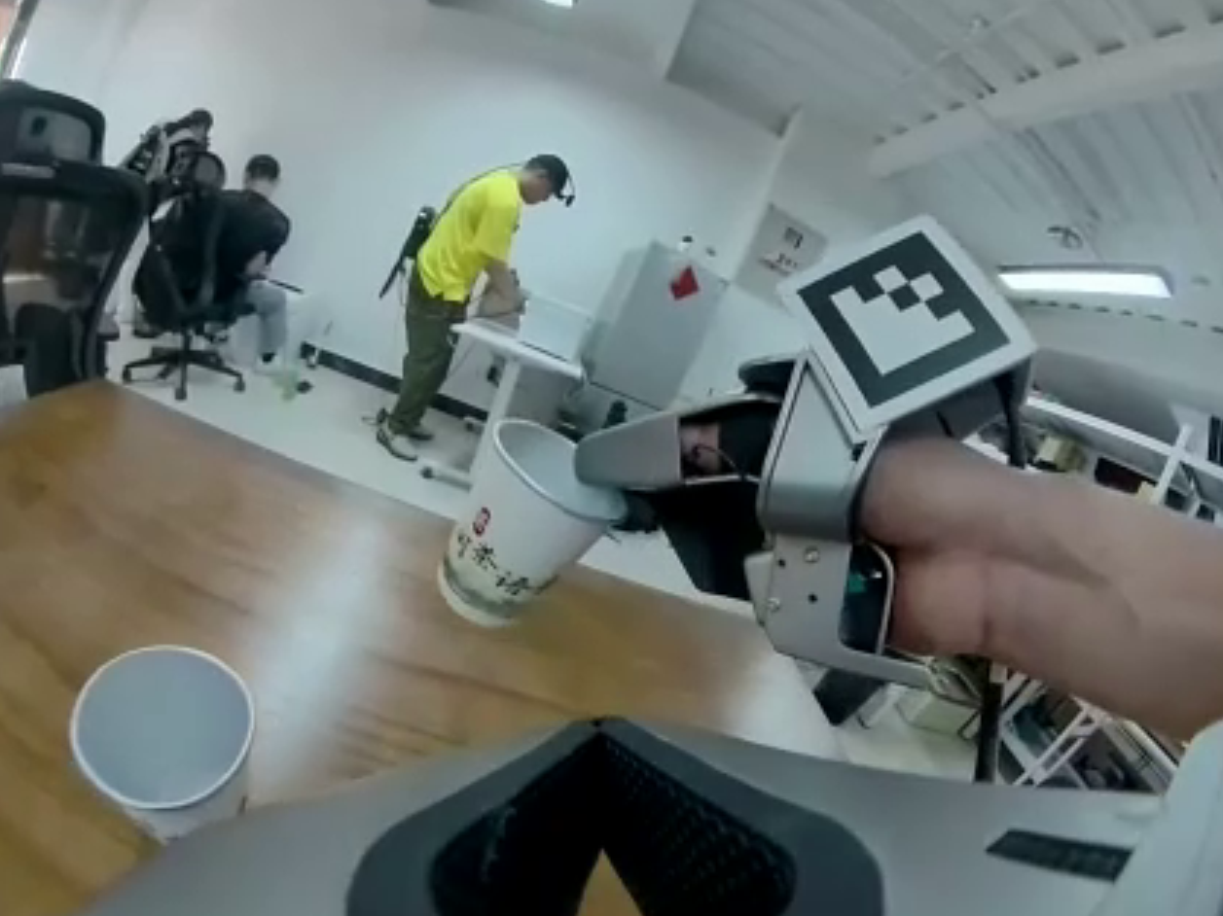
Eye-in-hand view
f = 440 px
**Teleop here, how wide is the cup at (535,517) so I can set the jaws? Round it.**
Probably around 5 centimeters.

**Report the longest visible dimension of the cup at (535,517). Round it.**
Roughly 10 centimeters.

